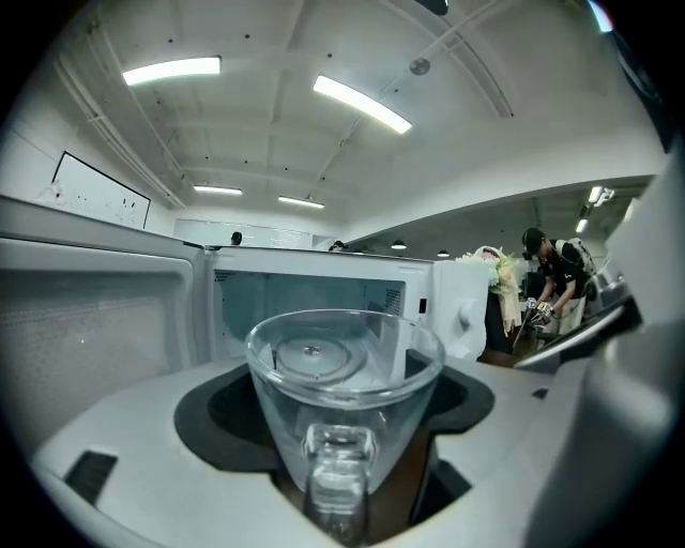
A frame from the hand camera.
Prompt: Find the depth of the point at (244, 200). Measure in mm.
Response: ~4315 mm

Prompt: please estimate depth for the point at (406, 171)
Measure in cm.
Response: ~305.0 cm

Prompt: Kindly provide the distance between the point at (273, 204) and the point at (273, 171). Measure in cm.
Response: ~108.0 cm

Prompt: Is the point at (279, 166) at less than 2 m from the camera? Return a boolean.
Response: False

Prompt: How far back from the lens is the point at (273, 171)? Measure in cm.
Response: ~392.2 cm

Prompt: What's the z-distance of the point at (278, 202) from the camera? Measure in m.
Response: ~4.787 m

